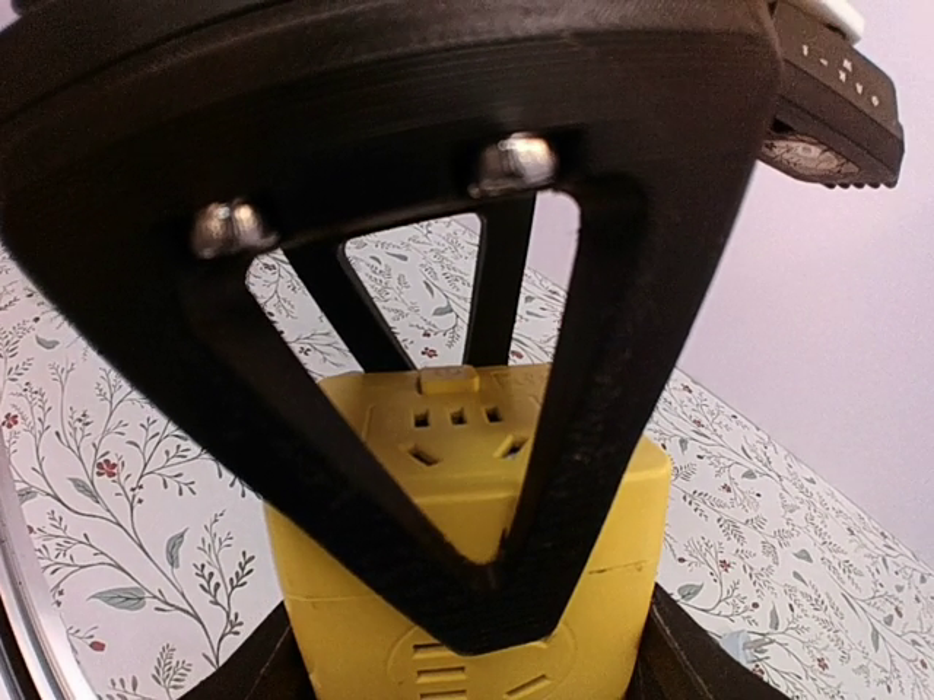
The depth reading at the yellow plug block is 3.1 in.
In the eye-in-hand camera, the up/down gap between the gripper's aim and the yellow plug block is 1.7 in up.
